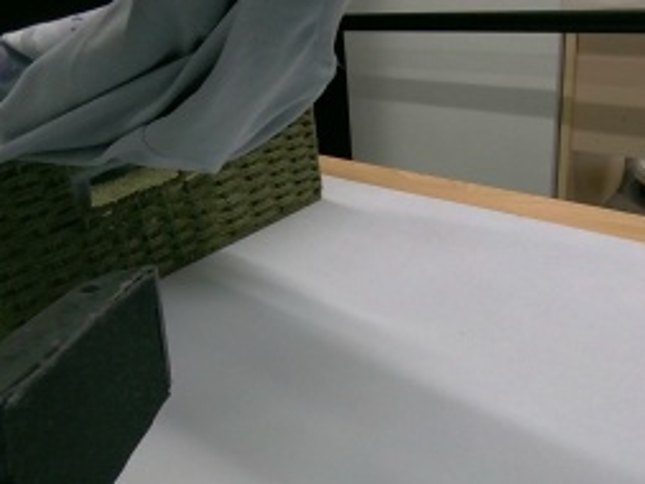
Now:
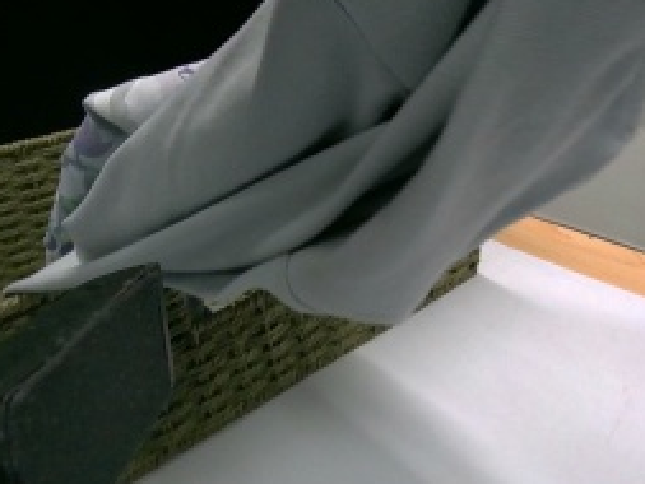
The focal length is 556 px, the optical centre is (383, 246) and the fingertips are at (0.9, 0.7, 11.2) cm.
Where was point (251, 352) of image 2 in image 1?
[132, 241]
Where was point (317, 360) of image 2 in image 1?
[189, 253]
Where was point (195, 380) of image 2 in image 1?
[88, 257]
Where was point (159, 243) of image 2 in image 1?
[63, 122]
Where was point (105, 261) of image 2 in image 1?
[22, 139]
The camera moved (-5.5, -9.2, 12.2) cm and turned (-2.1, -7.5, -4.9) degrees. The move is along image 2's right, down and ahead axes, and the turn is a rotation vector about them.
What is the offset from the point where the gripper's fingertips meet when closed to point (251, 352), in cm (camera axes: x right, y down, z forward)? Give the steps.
In image 1: (132, 241)
Lens distortion: small
Without the rotation = (132, 241) rotated by (2.1, 7.5, 4.9) degrees = (217, 204)
Parallax in y = 204 − 352 = -148 px
Pixels from centre = 204 − 246 = -42 px
Depth = (focal length × move down − pixels from centre × move ahead) ÷ parallax = (556 × (-9.2) − (-42) × 12.2) ÷ (-148) = (-5115.2 − (-512.4)) ÷ (-148) = -4602.8 ÷ (-148) = 31.1 cm
Right of the camera = (x − centre x) × depth ÷ focal length = (251 − 383) × 31.1 ÷ 556 = -7.4 cm
Down from the camera = (y − centre y) × depth ÷ focal length = (352 − 246) × 31.1 ÷ 556 = 5.9 cm
From the fingertips = (right, down, depth) − fingertips = (-7.4, 5.9, 31.1) − (0.9, 0.7, 11.2) = (-8.3, 5.2, 19.9) cm
Would the fingertips close on that exact spot? no
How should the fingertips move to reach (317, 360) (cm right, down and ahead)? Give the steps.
In image 1: (189, 253)
Lens distortion: small
Without the rotation = (189, 253) rotated by (2.1, 7.5, 4.9) degrees = (268, 220)
Parallax in y = 220 − 360 = -140 px
Pixels from centre = 220 − 246 = -26 px
Depth = (focal length × move down − pixels from centre × move ahead) ÷ parallax = (556 × (-9.2) − (-26) × 12.2) ÷ (-140) = (-5115.2 − (-317.2)) ÷ (-140) = -4798 ÷ (-140) = 34.3 cm
Right of the camera = (x − centre x) × depth ÷ focal length = (317 − 383) × 34.3 ÷ 556 = -4.1 cm
Down from the camera = (y − centre y) × depth ÷ focal length = (360 − 246) × 34.3 ÷ 556 = 7.0 cm
From the fingertips = (right, down, depth) − fingertips = (-4.1, 7.0, 34.3) − (0.9, 0.7, 11.2) = (-5.0, 6.3, 23.1) cm
Would the fingertips close on that exact spot? no
